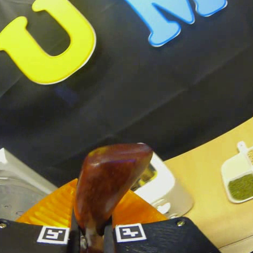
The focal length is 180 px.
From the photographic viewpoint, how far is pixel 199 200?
37.0 centimetres

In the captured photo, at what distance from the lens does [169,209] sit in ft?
0.966

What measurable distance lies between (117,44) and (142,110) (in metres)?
0.236

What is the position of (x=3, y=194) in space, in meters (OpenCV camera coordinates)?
(-0.207, 0.149, 0.231)

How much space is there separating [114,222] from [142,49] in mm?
476

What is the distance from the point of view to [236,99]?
0.500 m

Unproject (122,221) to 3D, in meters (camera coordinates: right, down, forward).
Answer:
(0.001, 0.064, 0.089)

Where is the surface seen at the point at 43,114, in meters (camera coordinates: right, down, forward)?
(-0.283, -0.043, 0.545)

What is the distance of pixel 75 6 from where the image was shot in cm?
37.9

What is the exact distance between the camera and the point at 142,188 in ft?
1.044

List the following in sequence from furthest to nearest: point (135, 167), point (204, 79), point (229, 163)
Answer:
point (204, 79) → point (229, 163) → point (135, 167)

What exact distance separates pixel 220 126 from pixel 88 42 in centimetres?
53.2

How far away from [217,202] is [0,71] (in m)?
0.797

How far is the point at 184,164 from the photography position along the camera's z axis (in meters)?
0.508

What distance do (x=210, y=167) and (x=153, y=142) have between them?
0.727ft

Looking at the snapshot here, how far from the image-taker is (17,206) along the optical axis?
0.837 feet

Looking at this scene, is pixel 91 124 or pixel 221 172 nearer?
pixel 221 172

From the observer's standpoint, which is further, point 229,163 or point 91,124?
point 91,124

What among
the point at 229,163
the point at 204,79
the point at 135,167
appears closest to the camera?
the point at 135,167

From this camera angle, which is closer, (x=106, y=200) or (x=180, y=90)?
(x=106, y=200)

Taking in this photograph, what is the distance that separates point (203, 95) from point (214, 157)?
216 millimetres

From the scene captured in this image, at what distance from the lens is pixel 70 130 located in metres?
0.572

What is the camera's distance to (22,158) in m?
0.616
